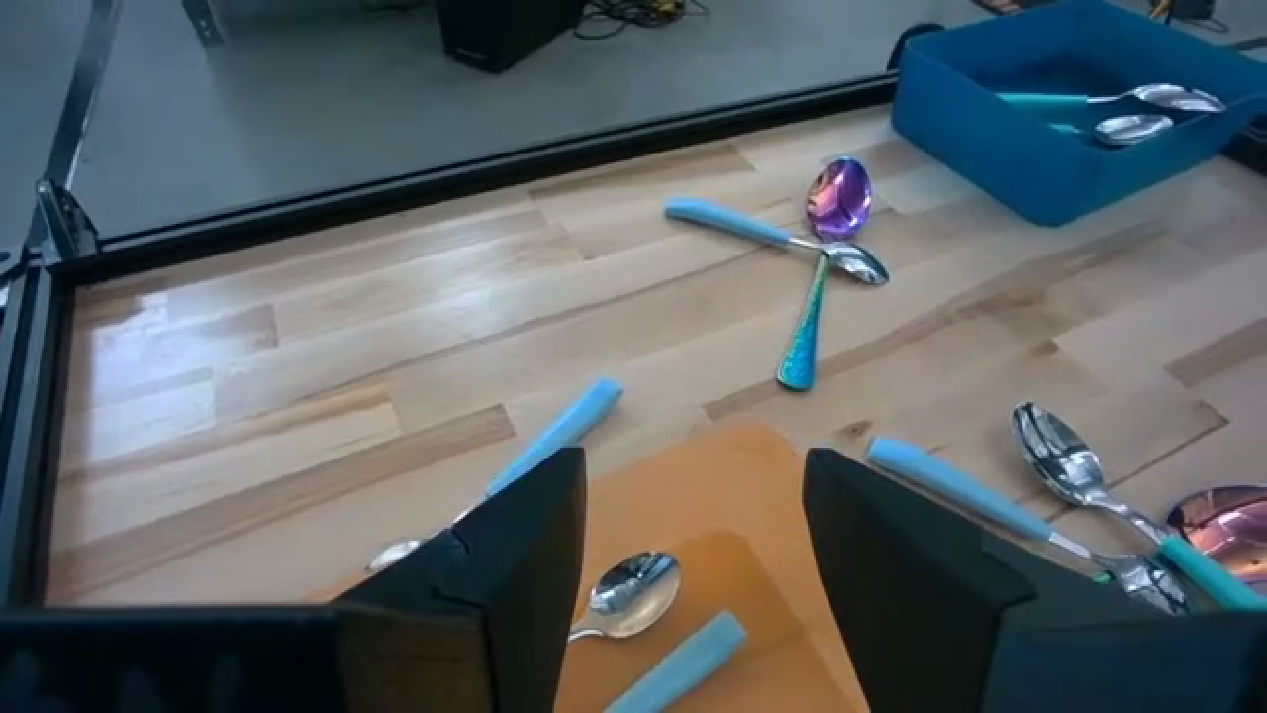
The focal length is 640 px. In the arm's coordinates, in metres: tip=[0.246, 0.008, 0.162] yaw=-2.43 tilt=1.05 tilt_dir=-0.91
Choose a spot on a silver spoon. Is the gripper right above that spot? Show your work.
Silver spoon: at (636, 591)
Where the gripper would land: (625, 710)
Error right in the image ≈ 0.003 m
Error up in the image ≈ 0.042 m
Image right, in the arm's axes = (cos(yaw), sin(yaw)) = (cos(-2.43), sin(-2.43)) = (-0.757, -0.653)
Image up, in the arm's axes = (-sin(yaw), cos(yaw)) = (0.653, -0.757)
Move = error right * image right + error up * image up = 0.003 * (-0.757, -0.653) + 0.042 * (0.653, -0.757) = (0.025, -0.034) m
Goal = tip + move = (0.246, 0.008) + (0.025, -0.034) = (0.271, -0.026) m
Distance to move = sqrt(0.025^2 + (-0.034)^2) = 0.042 m
Lined up (within 0.02 m)? 0.042 >= 0.02, so no
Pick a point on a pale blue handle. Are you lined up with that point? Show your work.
Pale blue handle: at (903, 458)
Where the gripper would land: (625, 710)
Error right in the image ≈ 0.136 m
Error up in the image ≈ 0.113 m
Image right, in the arm's axes = (cos(yaw), sin(yaw)) = (cos(-2.43), sin(-2.43)) = (-0.757, -0.653)
Image up, in the arm's axes = (-sin(yaw), cos(yaw)) = (0.653, -0.757)
Move = error right * image right + error up * image up = 0.136 * (-0.757, -0.653) + 0.113 * (0.653, -0.757) = (-0.029, -0.174) m
Goal = tip + move = (0.246, 0.008) + (-0.029, -0.174) = (0.217, -0.166) m
Distance to move = sqrt((-0.029)^2 + (-0.174)^2) = 0.176 m
Lined up (within 0.02 m)? 0.176 >= 0.02, so no
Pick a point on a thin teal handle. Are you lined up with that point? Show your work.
Thin teal handle: at (687, 208)
Where the gripper would land: (625, 710)
Error right in the image ≈ 0.038 m
Error up in the image ≈ 0.312 m
Image right, in the arm's axes = (cos(yaw), sin(yaw)) = (cos(-2.43), sin(-2.43)) = (-0.757, -0.653)
Image up, in the arm's axes = (-sin(yaw), cos(yaw)) = (0.653, -0.757)
Move = error right * image right + error up * image up = 0.038 * (-0.757, -0.653) + 0.312 * (0.653, -0.757) = (0.175, -0.261) m
Goal = tip + move = (0.246, 0.008) + (0.175, -0.261) = (0.421, -0.253) m
Distance to move = sqrt(0.175^2 + (-0.261)^2) = 0.314 m
Lined up (within 0.02 m)? 0.314 >= 0.02, so no
